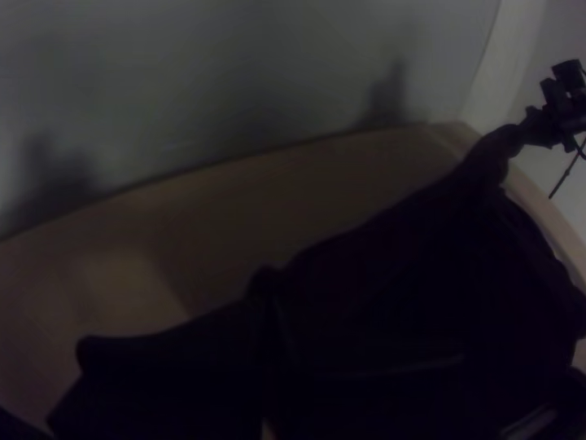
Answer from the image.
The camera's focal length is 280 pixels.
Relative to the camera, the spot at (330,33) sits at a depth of 42.5cm.
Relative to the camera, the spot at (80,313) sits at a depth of 19.3cm.
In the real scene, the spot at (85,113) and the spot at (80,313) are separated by 27.1cm, point to point.
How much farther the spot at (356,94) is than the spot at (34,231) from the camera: 34.3cm.
